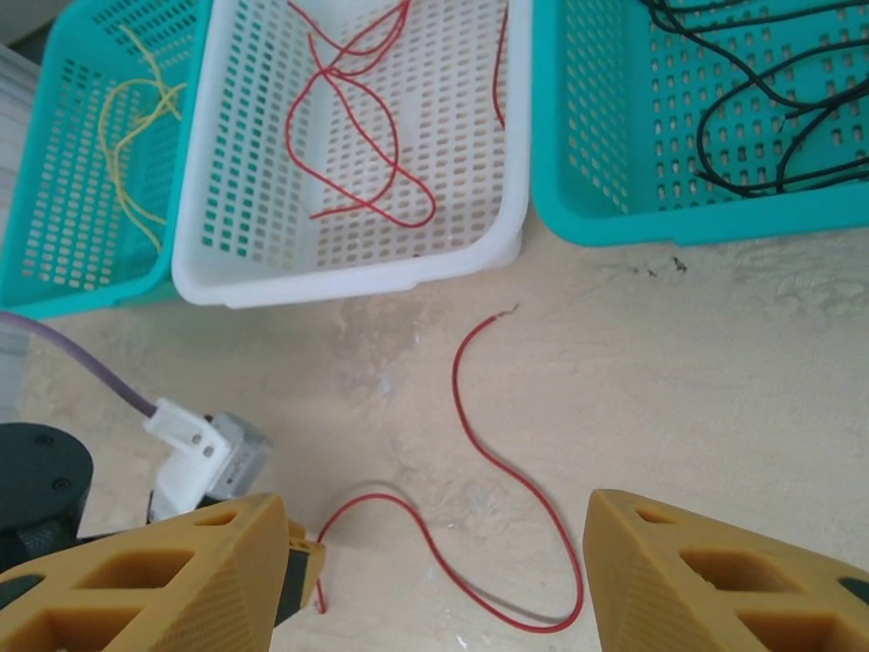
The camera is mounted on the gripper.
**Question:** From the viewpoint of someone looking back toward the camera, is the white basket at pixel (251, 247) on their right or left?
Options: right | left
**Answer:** right

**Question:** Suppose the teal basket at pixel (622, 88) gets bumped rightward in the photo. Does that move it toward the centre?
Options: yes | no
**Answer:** no

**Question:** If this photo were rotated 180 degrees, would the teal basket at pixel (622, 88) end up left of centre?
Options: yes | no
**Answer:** yes

